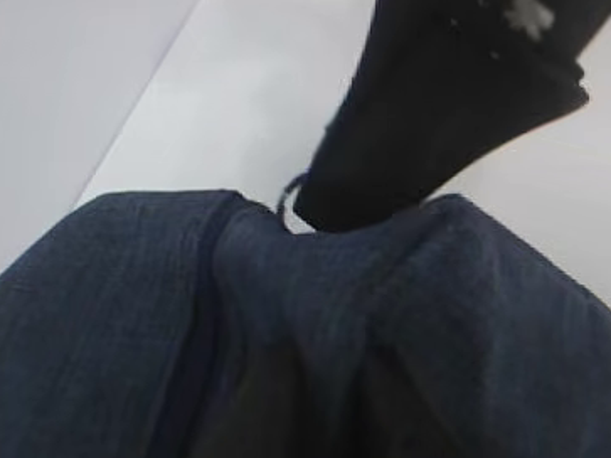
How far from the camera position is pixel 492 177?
0.353m

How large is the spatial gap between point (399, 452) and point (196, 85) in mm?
383

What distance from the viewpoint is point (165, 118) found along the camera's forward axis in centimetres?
44.9

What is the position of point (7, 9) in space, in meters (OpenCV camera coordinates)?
(-0.143, -0.105, 0.395)

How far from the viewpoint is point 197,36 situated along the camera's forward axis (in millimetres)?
467

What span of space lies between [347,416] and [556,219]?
246 mm

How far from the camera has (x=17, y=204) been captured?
438mm

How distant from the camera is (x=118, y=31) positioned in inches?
17.74

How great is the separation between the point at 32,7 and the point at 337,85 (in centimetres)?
15.4

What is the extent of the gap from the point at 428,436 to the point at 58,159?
391 mm

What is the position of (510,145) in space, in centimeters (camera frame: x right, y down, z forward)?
(8.9, -3.6, 35.6)

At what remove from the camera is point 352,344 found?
0.115 metres

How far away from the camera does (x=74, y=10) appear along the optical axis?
1.392ft

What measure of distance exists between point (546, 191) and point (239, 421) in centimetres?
26.8

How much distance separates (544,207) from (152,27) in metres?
0.251

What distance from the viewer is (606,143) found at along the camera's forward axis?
338 millimetres

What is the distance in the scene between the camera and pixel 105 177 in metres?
0.448

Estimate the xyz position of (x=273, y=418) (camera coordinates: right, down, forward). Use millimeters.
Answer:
(-4, 22, 96)
